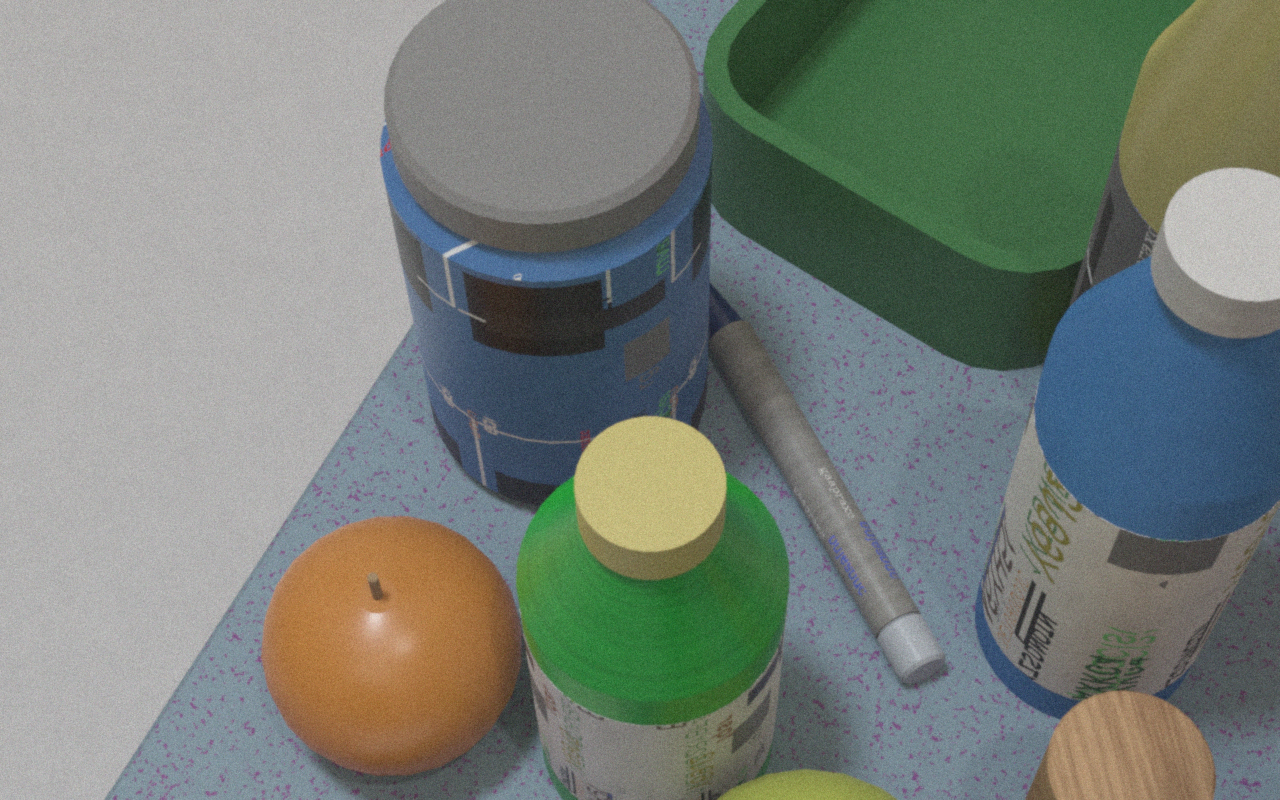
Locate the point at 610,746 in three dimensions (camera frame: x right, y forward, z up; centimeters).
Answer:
(-0.7, 46.8, -7.6)

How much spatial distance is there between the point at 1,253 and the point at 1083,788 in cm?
109.6

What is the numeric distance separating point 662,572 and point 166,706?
0.184 metres

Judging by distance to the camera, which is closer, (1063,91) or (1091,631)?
(1091,631)

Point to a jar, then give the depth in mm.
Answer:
[550,227], 454 mm

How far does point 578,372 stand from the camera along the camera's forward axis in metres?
0.502

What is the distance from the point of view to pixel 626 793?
19.37 inches

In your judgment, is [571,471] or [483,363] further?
[571,471]

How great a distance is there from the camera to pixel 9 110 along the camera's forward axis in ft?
4.808

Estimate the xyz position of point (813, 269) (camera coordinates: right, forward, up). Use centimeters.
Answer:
(4.9, 60.2, 3.7)

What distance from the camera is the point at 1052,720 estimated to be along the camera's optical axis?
0.538 meters

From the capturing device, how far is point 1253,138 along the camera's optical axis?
0.438m

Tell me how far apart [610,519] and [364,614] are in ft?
0.332

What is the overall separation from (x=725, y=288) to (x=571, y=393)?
106 mm

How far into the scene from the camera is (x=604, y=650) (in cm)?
43.6

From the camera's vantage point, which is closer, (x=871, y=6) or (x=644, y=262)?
(x=644, y=262)

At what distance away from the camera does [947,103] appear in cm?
63.1

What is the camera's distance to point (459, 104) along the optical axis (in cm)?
46.6
